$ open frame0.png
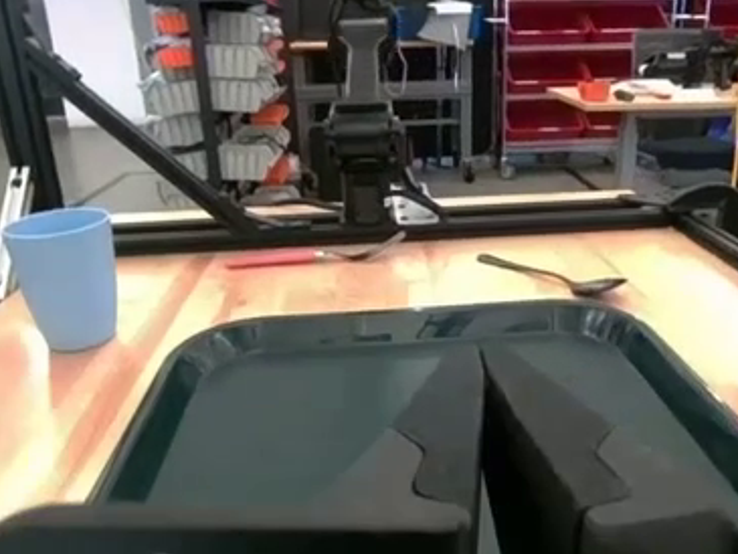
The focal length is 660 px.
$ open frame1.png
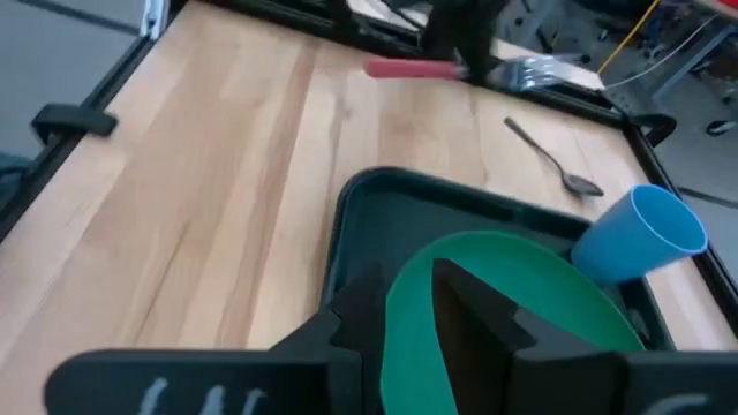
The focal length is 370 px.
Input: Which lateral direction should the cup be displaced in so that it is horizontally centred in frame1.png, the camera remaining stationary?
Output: left
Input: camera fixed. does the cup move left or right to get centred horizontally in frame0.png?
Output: right
